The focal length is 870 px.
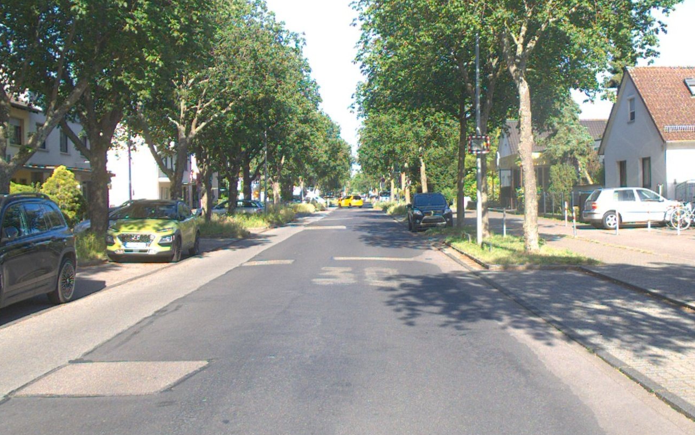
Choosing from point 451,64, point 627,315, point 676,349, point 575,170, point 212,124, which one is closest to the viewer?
point 676,349

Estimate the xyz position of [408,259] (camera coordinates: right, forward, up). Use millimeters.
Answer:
(1518, 21751, -997)

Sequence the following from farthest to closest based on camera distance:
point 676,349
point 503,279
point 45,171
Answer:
point 45,171 > point 503,279 > point 676,349

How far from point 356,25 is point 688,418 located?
23793 mm

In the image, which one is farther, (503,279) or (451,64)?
(451,64)

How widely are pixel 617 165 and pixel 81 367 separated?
35.8 meters

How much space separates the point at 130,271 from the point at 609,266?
1042cm

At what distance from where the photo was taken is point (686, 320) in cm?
1037

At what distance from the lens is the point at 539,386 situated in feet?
23.8

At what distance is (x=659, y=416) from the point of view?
618 cm

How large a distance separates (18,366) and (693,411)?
616 centimetres

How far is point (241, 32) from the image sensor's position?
41.6 meters

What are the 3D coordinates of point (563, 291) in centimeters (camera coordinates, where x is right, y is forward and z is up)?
(346, 1379, -114)

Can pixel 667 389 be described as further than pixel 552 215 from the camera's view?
No

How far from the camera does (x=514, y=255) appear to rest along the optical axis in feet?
62.8

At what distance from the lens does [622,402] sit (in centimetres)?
657

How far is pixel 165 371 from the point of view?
783 cm

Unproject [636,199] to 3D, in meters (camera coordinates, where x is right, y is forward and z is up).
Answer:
(10.48, 31.04, 0.60)

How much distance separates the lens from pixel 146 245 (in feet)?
72.8

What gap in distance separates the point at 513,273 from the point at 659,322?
22.3ft

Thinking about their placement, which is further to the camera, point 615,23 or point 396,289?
point 615,23

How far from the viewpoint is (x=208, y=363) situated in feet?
27.1

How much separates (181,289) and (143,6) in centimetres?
621
